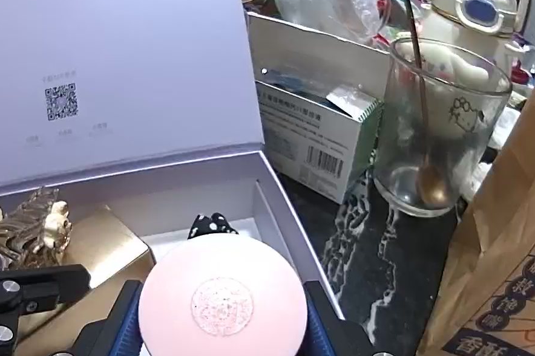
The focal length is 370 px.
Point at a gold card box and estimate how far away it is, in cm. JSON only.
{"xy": [104, 250], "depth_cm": 18.3}
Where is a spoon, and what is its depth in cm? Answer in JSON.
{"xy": [434, 185], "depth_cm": 22.8}
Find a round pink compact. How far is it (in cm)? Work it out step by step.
Position in the image: (222, 317)
Endpoints: (138, 314), (307, 314)
Size in the image = 307 − 138 = 169 px
Physical size ≈ 5.0 cm
Depth = focal length × physical size / size in the image = 370 × 5.0 / 169 = 10.9 cm
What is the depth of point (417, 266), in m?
0.216
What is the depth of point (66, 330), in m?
0.166
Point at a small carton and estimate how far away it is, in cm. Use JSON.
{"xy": [316, 135], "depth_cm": 24.0}
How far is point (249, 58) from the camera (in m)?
0.205
